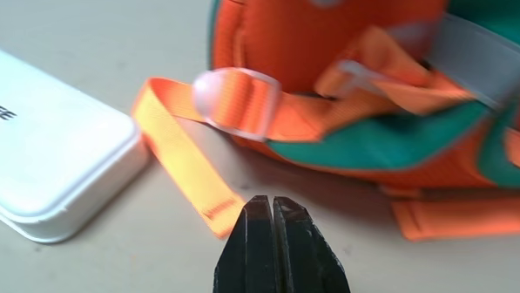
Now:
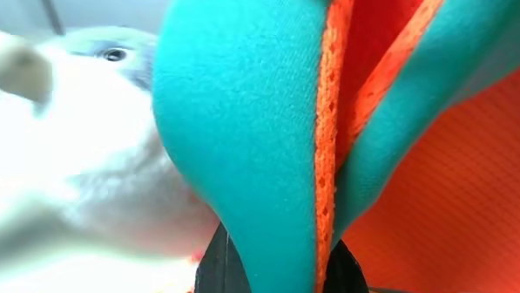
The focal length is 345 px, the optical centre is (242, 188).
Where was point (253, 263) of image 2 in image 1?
moved
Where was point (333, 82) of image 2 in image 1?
moved
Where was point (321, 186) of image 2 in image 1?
moved
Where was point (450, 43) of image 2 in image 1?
out of view
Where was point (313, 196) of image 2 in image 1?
moved
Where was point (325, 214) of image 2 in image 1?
moved
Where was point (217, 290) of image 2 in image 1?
on the gripper
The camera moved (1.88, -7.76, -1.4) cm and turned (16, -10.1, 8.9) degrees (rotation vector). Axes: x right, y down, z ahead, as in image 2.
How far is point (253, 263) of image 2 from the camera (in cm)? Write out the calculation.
Match in image 1: it moved, so can't triangulate
Estimated depth ≈ 7.9 cm
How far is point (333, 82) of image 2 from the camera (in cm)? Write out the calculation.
Match in image 1: it moved, so can't triangulate
Estimated depth ≈ 6.5 cm
